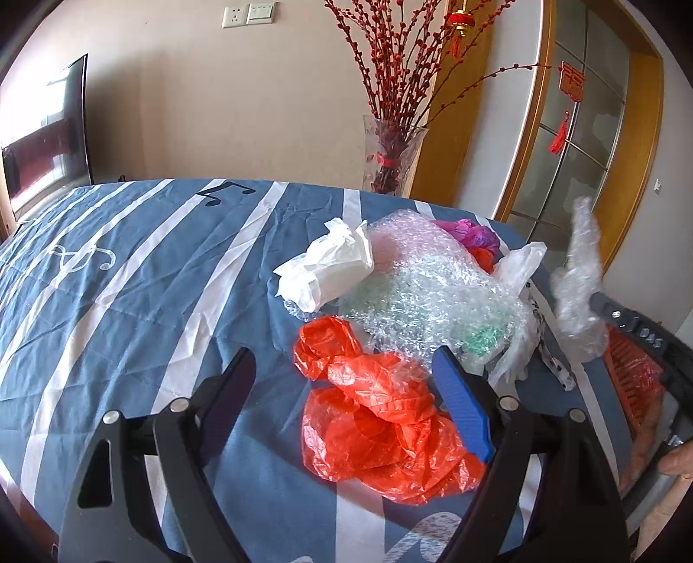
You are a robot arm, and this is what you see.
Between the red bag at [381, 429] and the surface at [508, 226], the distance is 51.4 centimeters.
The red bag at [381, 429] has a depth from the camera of 14.2 centimeters.
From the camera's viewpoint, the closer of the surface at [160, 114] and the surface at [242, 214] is the surface at [242, 214].
